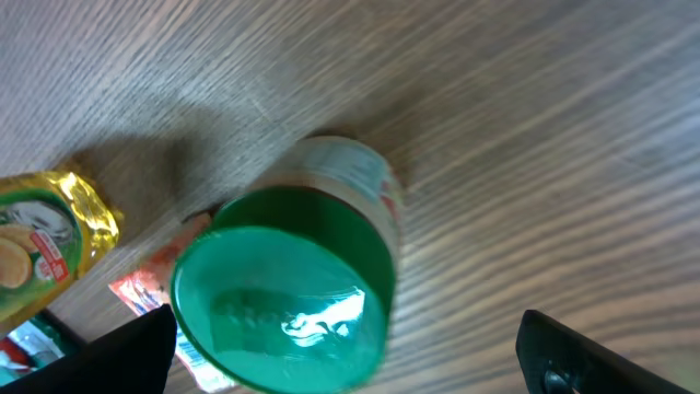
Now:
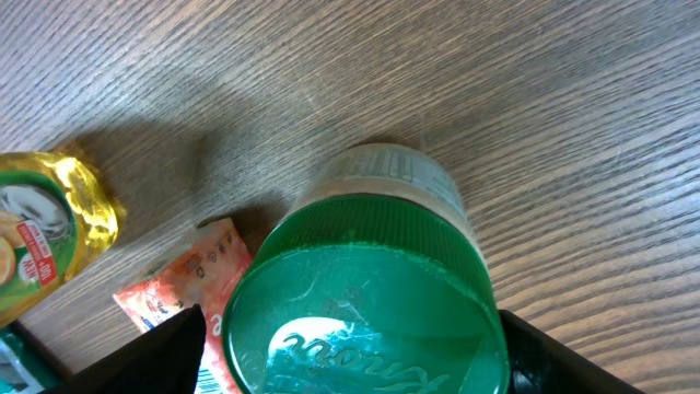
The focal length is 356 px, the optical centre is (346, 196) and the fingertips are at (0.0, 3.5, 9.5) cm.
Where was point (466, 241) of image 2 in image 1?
[359, 217]
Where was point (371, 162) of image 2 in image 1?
[300, 156]
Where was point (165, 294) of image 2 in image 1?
[148, 282]
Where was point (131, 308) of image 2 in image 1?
[124, 294]
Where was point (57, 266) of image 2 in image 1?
[68, 265]
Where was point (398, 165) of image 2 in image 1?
[322, 157]
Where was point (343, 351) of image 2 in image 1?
[263, 311]
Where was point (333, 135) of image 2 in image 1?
[281, 133]
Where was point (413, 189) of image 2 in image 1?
[323, 178]
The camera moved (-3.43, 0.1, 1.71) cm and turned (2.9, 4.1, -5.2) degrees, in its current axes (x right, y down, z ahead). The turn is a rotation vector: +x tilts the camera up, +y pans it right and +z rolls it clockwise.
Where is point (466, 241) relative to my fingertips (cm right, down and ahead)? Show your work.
Match in image 1: (359, 217)
Lens distortion: small
Corrected for the turn = (359, 217) rotated by (-2.9, -4.1, 5.2) degrees = (331, 235)
Parallax in x = 331 − 466 = -135 px
Pixels from centre = 331 − 346 = -15 px
Depth = (focal length × move right − pixels from centre × move ahead) / parallax = (356 × (-3.43) − (-15) × 1.71) / (-135) = (-1221.08 − (-25.65)) / (-135) = -1195.43 / (-135) = 8.9 cm
Right of the camera = (x − centre x) × depth / focal length = (466 − 346) × 8.9 / 356 = 3.0 cm
Down from the camera = (y − centre y) × depth / focal length = (241 − 196) × 8.9 / 356 = 1.1 cm
Offset = (right, down, depth) − fingertips = (3.0, 1.1, 8.9) − (0.0, 3.5, 9.5) = (3.0, -2.4, -0.6) cm
Between the fingers? no
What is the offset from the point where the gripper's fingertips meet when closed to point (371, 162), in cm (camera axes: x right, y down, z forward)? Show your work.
Match in image 1: (300, 156)
Lens distortion: small
Corrected for the turn = (300, 156) rotated by (-2.9, -4.1, 5.2) degrees = (277, 169)
Parallax in x = 277 − 371 = -94 px
Pixels from centre = 277 − 346 = -69 px
Depth = (focal length × move right − pixels from centre × move ahead) / parallax = (356 × (-3.43) − (-69) × 1.71) / (-94) = (-1221.08 − (-117.99)) / (-94) = -1103.09 / (-94) = 11.7 cm
Right of the camera = (x − centre x) × depth / focal length = (371 − 346) × 11.7 / 356 = 0.8 cm
Down from the camera = (y − centre y) × depth / focal length = (162 − 196) × 11.7 / 356 = -1.1 cm
Offset = (right, down, depth) − fingertips = (0.8, -1.1, 11.7) − (0.0, 3.5, 9.5) = (0.8, -4.6, 2.2) cm
Between the fingers? no
